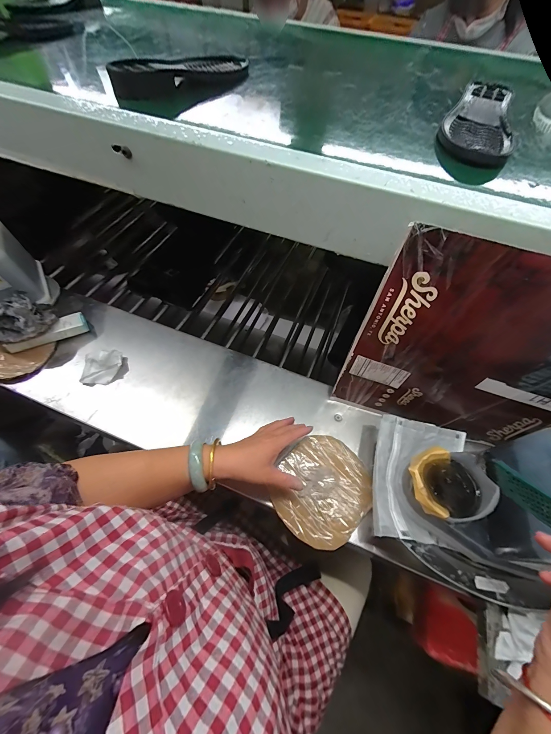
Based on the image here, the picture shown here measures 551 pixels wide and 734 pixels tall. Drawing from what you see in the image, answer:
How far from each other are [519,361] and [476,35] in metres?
1.330

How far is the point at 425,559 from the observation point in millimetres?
360

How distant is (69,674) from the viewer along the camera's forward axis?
0.175m

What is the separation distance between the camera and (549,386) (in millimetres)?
338

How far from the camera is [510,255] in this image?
25.7 centimetres

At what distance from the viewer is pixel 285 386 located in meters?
0.546

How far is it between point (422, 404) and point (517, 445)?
0.454 feet

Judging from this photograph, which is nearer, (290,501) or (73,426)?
(290,501)

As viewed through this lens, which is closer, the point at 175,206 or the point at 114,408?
the point at 175,206

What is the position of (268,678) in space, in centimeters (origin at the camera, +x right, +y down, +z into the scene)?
(-0.6, 26.5, 23.1)

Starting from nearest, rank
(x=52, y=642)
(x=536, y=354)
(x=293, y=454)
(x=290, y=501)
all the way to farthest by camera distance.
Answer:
(x=52, y=642)
(x=536, y=354)
(x=290, y=501)
(x=293, y=454)

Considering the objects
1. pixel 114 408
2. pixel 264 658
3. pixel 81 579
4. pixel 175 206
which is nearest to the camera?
pixel 81 579

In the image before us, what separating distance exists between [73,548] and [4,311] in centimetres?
49.5

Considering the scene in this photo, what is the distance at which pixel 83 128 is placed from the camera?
1.153 ft

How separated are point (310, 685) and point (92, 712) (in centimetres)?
36.8

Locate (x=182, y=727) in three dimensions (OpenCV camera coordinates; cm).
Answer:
(-6.0, 23.6, 17.8)

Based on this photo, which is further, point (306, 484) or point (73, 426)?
point (73, 426)

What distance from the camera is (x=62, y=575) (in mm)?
206

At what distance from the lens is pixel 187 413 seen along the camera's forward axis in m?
0.532

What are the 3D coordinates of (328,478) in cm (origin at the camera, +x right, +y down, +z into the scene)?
(8.4, 17.7, 43.1)

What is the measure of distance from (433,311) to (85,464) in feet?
1.536

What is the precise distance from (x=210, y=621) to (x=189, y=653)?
3.1 cm

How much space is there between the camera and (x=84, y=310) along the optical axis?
0.600m
